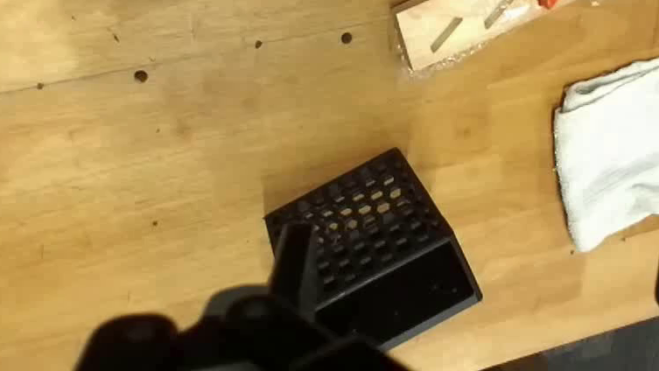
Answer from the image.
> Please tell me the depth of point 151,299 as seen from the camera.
Approximately 23.6 inches.
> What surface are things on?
They are on a light brown wooden surface.
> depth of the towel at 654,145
That's 24.9 inches.
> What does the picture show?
A black container with a grid of holes sits below a robot gripper, with a folded white cloth and a pale slotted piece nearby.
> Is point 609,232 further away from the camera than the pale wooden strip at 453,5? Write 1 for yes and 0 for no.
1
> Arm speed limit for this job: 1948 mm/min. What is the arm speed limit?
The arm speed limit is 1948 mm/min.
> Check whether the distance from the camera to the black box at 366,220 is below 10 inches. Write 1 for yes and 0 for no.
0
